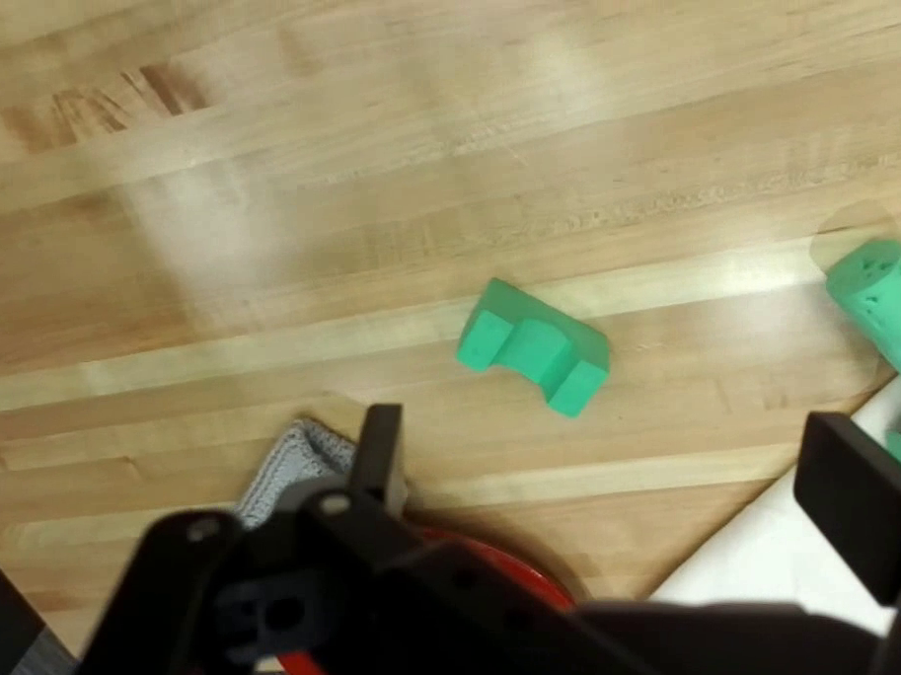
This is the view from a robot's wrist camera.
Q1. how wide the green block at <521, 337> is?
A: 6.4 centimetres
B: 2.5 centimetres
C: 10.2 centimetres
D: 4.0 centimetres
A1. D

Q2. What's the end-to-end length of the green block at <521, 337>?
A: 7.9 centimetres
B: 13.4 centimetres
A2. A

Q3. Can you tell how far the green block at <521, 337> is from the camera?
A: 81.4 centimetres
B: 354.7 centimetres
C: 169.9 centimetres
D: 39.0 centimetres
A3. D

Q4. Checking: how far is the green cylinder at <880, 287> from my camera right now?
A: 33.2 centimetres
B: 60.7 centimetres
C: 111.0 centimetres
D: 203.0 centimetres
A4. A

